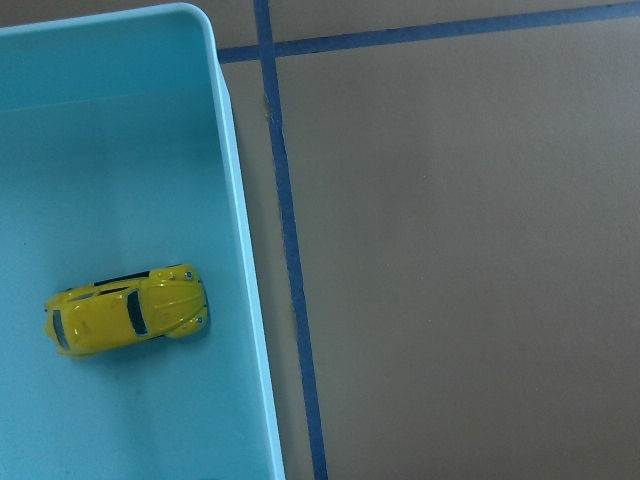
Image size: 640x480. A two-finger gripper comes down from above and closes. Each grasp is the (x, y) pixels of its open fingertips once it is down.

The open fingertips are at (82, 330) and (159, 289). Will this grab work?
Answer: No

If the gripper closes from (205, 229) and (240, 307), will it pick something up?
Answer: No

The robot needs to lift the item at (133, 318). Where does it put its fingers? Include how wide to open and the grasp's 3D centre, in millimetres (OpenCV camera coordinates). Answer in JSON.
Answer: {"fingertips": [[117, 265], [135, 352]], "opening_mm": 63, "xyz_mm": [-135, 49, 321]}

